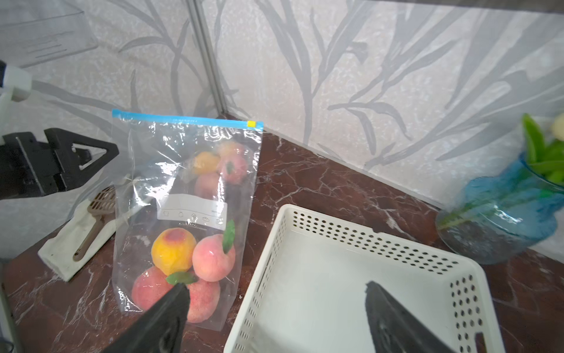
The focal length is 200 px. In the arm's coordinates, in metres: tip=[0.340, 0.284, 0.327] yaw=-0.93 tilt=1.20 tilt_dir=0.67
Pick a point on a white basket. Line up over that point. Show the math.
White basket: at (302, 311)
Spot straight below the gripper: (290, 349)
Offset right in the image ≈ 0.025 m
Offset up in the image ≈ 0.050 m
Image right, in the arm's axes = (cos(yaw), sin(yaw)) = (cos(-0.93), sin(-0.93)) = (0.598, -0.802)
Image up, in the arm's axes = (-sin(yaw), cos(yaw)) = (0.802, 0.598)
Move = offset right × image right + offset up × image up = 0.025 × (0.598, -0.802) + 0.050 × (0.802, 0.598) = (0.055, 0.010) m
Goal = tip + move = (0.340, 0.284) + (0.055, 0.010) = (0.395, 0.294) m
Distance to move = √(0.055² + 0.010²) = 0.056 m
Already lined up (within 0.02 m)? 0.056 ≥ 0.02, so no
